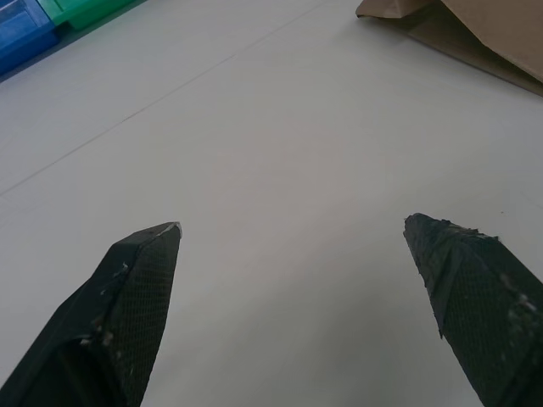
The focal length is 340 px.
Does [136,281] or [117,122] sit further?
[117,122]

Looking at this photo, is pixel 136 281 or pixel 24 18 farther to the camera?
pixel 24 18

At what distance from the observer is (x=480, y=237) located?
0.242ft

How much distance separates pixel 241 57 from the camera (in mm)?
307

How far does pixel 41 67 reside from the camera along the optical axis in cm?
39.7

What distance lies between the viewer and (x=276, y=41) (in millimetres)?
307

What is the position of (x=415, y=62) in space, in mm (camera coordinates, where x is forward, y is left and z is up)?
(242, -104, 102)

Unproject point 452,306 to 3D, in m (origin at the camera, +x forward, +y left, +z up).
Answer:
(0.079, -0.043, -0.024)

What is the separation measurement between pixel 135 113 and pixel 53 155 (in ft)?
0.261

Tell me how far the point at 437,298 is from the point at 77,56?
1.469ft

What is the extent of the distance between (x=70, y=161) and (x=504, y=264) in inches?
12.19

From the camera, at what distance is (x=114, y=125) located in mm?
299

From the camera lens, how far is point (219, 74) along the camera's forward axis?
301mm

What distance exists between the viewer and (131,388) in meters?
0.066

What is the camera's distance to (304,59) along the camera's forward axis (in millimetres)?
281

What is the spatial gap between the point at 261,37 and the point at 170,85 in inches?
3.75

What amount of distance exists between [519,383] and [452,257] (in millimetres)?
26

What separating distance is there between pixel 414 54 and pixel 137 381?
0.264m

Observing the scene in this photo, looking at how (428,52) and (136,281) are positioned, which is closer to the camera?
(136,281)

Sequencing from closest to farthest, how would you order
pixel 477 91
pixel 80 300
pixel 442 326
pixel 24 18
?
pixel 80 300, pixel 442 326, pixel 477 91, pixel 24 18

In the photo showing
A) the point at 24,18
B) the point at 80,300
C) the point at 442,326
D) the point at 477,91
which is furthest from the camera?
the point at 24,18

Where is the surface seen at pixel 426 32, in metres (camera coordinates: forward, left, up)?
(0.252, -0.117, 0.128)

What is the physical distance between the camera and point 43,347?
0.056 meters
